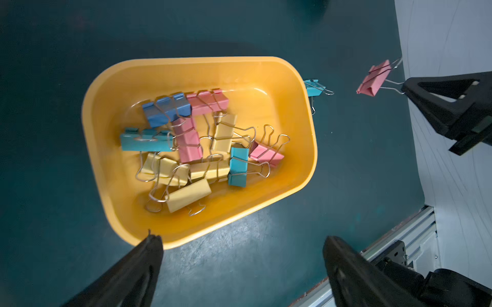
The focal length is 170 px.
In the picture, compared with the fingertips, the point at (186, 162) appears higher.
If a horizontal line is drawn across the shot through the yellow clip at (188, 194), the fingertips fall below it.
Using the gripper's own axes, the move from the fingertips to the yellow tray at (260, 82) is 2.5 cm to the right, 5.4 cm up and 21.2 cm forward.
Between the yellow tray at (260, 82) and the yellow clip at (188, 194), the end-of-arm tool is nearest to the yellow clip.
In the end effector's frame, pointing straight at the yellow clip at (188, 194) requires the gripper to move down.
